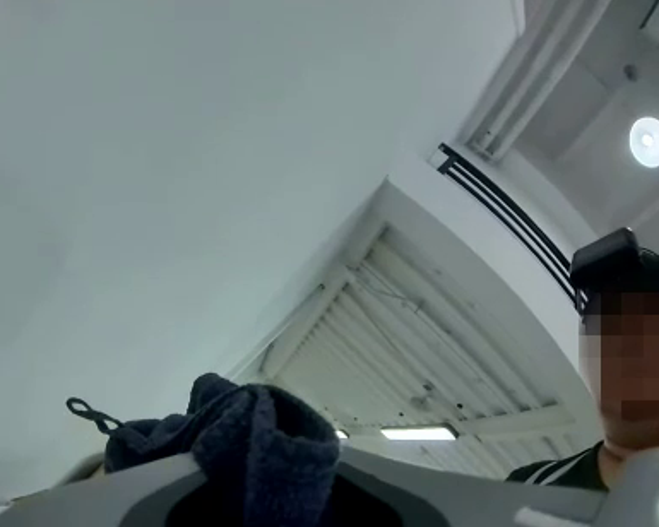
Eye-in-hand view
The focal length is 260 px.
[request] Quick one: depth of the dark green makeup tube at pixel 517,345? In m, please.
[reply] I don't see a dark green makeup tube.
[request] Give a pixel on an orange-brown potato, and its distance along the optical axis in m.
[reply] I'd need a view that shows the orange-brown potato, and this one doesn't.
[request] Depth estimate for pixel 430,390, please. In m, please.
[reply] Its depth is about 2.30 m.
[request] Determine whether the wall at pixel 77,141 or pixel 437,329 is closer to the camera.
[reply] Pretty sure it's the wall at pixel 77,141.
